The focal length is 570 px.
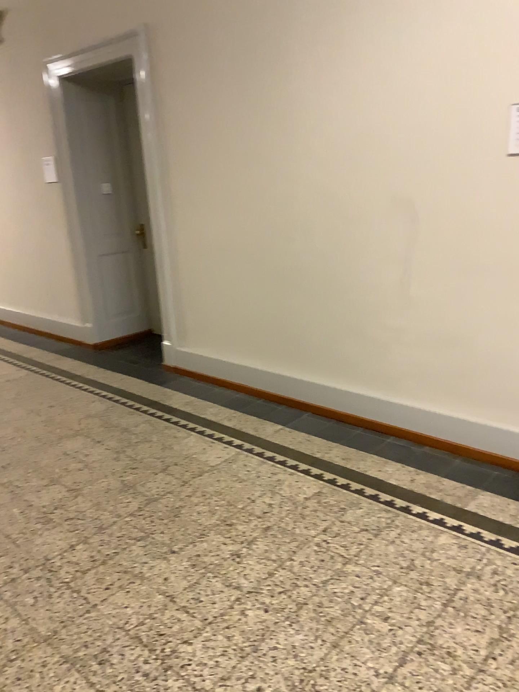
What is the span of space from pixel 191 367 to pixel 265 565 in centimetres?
229

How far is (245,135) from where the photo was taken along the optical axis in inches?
142

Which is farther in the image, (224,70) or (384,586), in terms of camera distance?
(224,70)

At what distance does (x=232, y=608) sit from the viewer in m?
2.09

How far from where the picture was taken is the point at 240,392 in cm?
409

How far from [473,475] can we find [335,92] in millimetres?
2143

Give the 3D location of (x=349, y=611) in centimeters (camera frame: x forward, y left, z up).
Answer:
(204, -32, -97)

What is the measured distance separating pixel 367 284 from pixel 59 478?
2009mm

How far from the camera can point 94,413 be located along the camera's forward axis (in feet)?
12.8

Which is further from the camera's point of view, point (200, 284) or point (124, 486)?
point (200, 284)

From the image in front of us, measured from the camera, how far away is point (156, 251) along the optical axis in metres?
4.39

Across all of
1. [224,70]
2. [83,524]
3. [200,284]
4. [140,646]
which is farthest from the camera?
[200,284]

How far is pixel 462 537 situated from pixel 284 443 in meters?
1.19

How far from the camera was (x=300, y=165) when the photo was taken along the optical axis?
3.37m

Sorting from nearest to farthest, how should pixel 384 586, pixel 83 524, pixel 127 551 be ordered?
pixel 384 586
pixel 127 551
pixel 83 524

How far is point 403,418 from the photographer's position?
3.28 m

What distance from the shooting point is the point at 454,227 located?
2850 millimetres

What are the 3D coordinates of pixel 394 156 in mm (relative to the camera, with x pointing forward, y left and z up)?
(2959, -705, 939)

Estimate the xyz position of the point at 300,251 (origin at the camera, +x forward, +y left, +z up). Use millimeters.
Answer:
(3533, -258, 537)

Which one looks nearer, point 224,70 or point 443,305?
point 443,305

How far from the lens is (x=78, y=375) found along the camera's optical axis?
462cm

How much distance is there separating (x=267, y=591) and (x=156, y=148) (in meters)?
3.10

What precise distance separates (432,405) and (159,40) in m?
3.05
